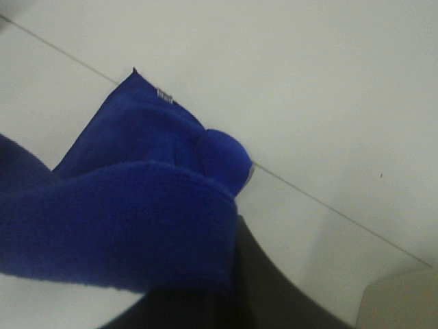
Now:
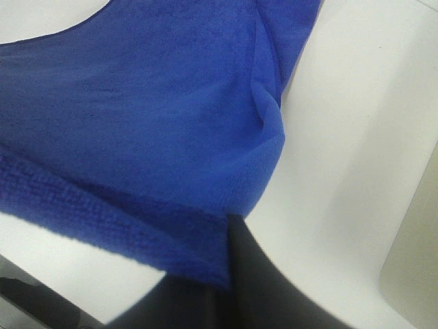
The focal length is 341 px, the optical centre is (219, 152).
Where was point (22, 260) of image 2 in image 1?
out of view
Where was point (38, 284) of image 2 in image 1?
out of view
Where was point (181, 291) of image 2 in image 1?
on the gripper
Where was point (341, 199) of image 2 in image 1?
out of view
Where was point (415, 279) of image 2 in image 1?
out of view
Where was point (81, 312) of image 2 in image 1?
out of view
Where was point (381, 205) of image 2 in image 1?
out of view
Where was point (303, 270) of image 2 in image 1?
out of view
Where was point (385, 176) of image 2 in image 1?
out of view
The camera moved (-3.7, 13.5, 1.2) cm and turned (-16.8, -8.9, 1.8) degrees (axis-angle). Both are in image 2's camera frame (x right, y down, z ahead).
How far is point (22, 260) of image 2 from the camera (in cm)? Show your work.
In image 1: out of view, so can't triangulate
Estimated depth: about 42.5 cm
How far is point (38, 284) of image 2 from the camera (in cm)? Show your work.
In image 1: out of view, so can't triangulate
Estimated depth: about 42.3 cm
